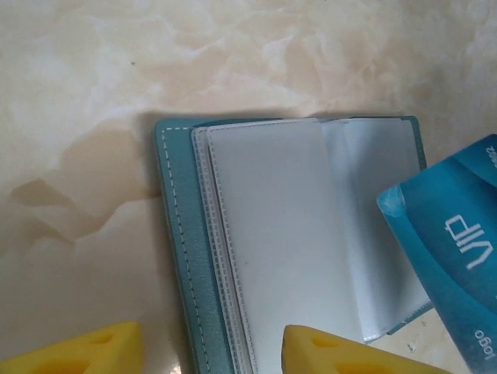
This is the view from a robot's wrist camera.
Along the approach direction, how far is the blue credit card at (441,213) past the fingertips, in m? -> 0.053 m
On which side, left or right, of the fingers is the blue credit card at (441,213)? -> Right
